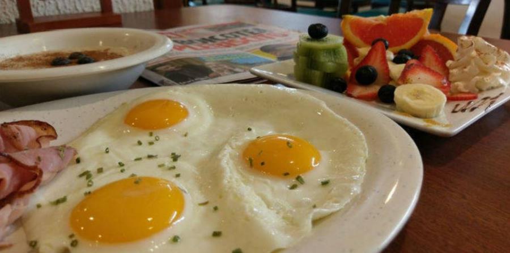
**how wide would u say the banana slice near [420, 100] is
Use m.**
0.03 m, roughly.

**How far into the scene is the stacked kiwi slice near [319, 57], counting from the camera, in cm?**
51 cm, roughly.

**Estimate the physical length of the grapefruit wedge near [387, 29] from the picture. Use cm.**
It's 9 cm long.

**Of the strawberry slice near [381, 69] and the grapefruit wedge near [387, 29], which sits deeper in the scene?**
I think the grapefruit wedge.

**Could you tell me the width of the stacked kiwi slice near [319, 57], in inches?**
It measures about 2 in.

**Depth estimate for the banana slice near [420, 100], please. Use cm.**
45 cm, roughly.

